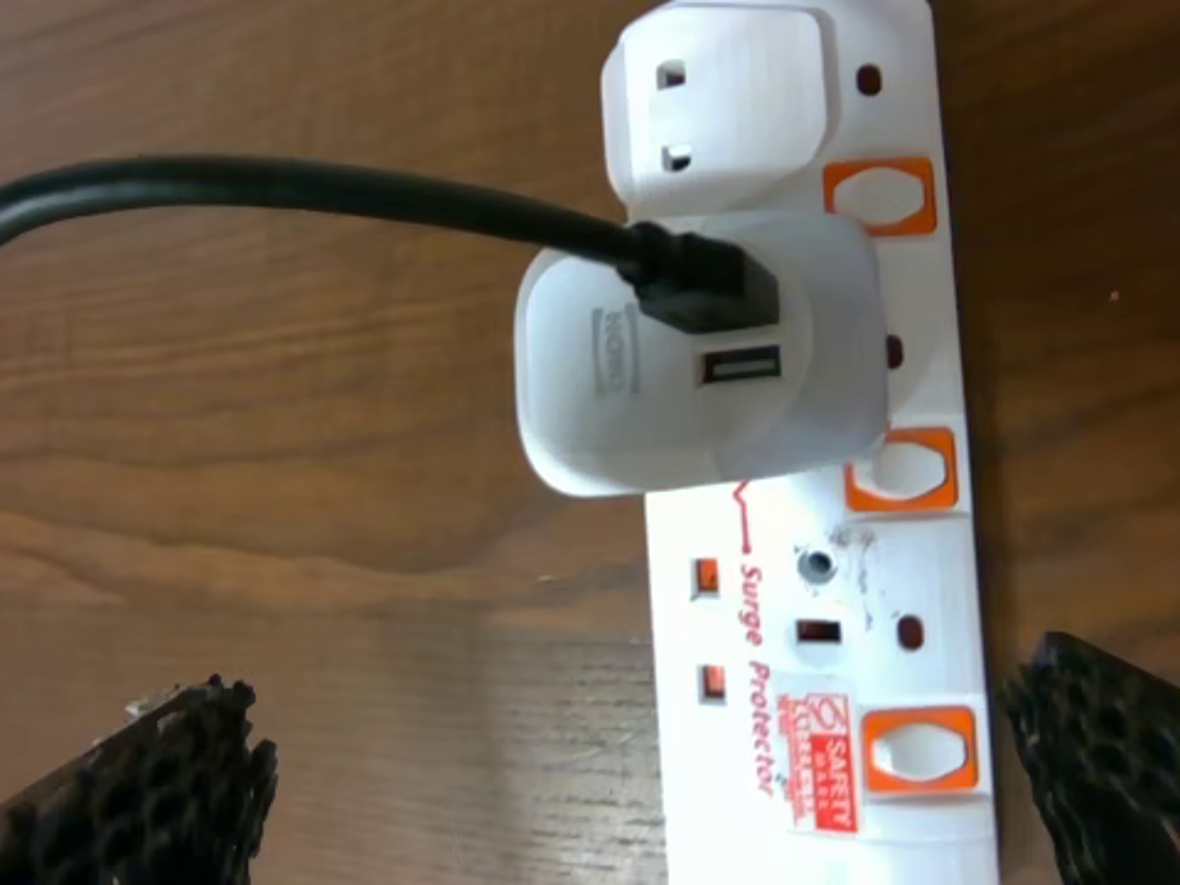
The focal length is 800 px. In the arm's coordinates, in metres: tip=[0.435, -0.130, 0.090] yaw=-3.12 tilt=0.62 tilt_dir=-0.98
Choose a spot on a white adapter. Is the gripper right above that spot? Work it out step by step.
White adapter: pixel (662, 406)
Going straight down, the gripper lands at: (733, 636)
Error right in the image: about -0.004 m
Error up in the image: about 0.044 m
Image right, in the arm's axes = (cos(yaw), sin(yaw)) = (cos(-3.12), sin(-3.12)) = (-1.000, -0.022)
Image up, in the arm's axes = (-sin(yaw), cos(yaw)) = (0.022, -1.000)
Move = error right * image right + error up * image up = -0.004 * (-1.000, -0.022) + 0.044 * (0.022, -1.000) = (0.005, -0.044) m
Target = tip + move = (0.435, -0.130) + (0.005, -0.044) = (0.440, -0.174) m
Length of the move = sqrt(0.005^2 + (-0.044)^2) = 0.044 m
Lined up (within 0.02 m)? 0.044 >= 0.02, so no
